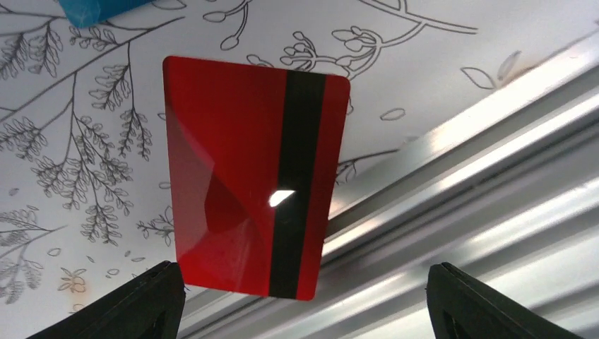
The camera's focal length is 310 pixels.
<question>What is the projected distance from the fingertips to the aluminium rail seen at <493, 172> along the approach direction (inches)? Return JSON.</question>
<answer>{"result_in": 0.5}</answer>
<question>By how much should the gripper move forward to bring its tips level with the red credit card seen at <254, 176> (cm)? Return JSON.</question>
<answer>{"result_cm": 1.7}</answer>
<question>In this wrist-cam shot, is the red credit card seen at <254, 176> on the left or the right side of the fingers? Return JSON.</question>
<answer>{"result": "left"}</answer>
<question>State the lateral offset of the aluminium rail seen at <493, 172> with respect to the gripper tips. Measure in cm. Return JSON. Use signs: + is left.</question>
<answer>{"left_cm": -5.7}</answer>
